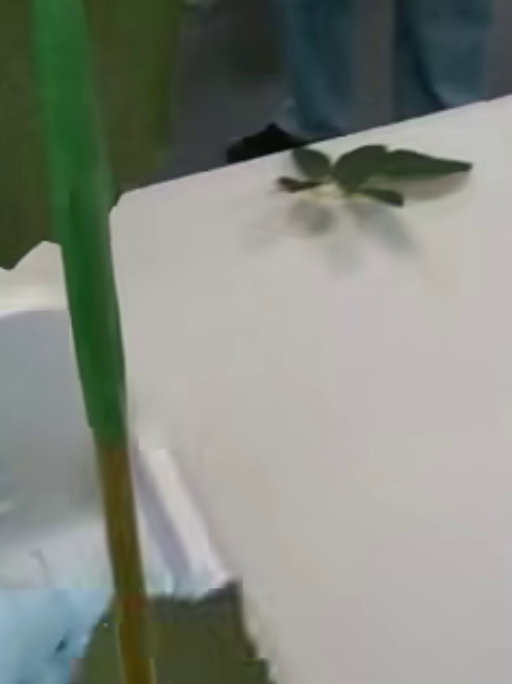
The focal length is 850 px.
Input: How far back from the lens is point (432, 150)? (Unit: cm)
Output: 62.1 cm
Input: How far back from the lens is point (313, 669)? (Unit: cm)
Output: 37.6 cm
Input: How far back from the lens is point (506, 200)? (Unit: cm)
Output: 59.3 cm
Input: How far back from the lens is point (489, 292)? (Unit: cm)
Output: 53.5 cm
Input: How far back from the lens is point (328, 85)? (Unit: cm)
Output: 164.8 cm
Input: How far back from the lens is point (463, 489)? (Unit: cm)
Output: 44.3 cm
